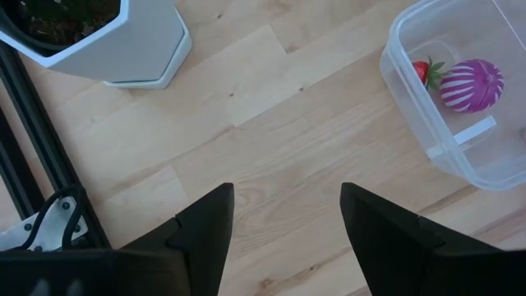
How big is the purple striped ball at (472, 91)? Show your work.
True size ≈ 5.3 cm
Edge pixels: (472, 59), (472, 112)
Size in pixels = 112 - 59 = 53 px
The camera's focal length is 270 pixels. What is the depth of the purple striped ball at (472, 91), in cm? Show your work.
Distance from the camera = focal length * true size / size in pixels = 270 * 5.3 / 53 = 27.0 cm
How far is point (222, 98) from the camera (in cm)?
32.8
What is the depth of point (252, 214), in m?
0.320
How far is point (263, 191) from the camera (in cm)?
32.0
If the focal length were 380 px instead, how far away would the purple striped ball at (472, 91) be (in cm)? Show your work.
Distance from the camera = focal length * true size / size in pixels = 380 * 5.3 / 53 = 38.0 cm
